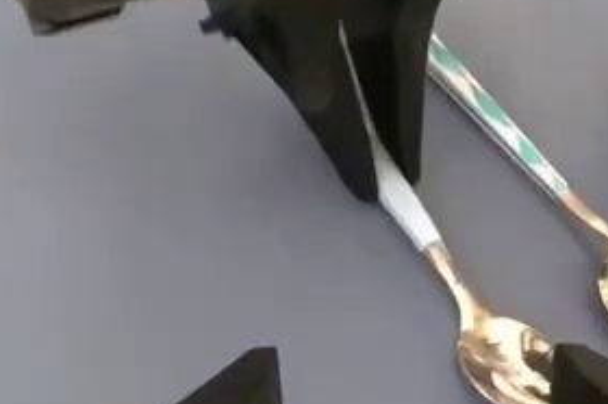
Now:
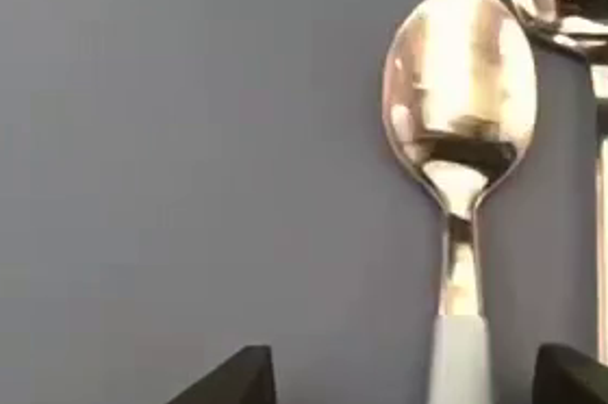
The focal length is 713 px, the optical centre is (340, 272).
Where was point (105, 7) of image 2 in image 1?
out of view
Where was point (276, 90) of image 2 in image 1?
out of view
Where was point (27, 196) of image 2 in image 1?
out of view
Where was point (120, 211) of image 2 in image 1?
out of view
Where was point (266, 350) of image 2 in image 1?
on the gripper
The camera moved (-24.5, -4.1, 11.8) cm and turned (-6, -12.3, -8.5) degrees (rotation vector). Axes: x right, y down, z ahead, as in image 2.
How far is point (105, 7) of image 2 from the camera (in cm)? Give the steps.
Match in image 1: out of view, so can't triangulate
Depth ≈ 16.3 cm
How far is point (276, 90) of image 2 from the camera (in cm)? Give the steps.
Match in image 1: out of view, so can't triangulate
Depth ≈ 15.0 cm
